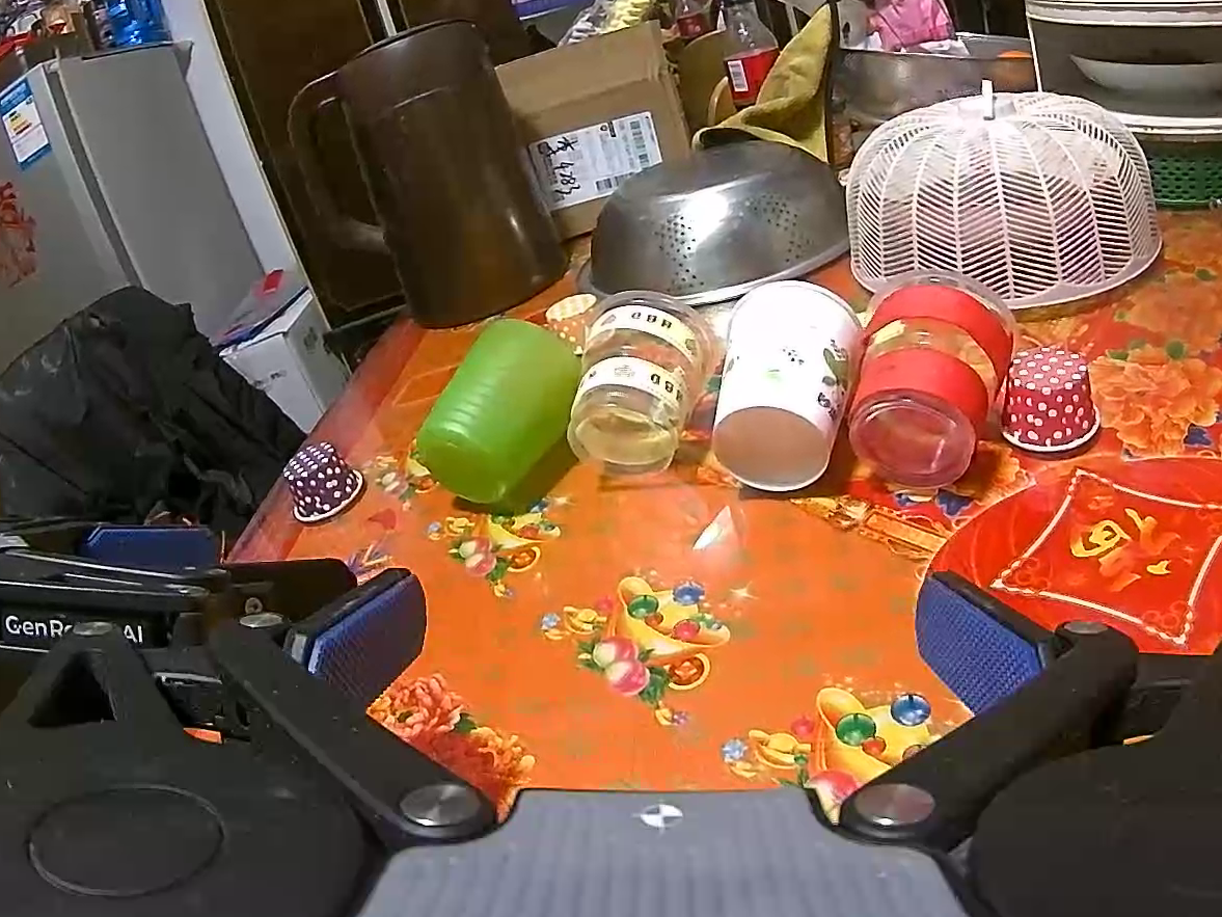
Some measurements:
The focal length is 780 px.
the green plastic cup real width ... 0.06m
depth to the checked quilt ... no checked quilt in view
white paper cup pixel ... (786, 384)
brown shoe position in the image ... no brown shoe in view
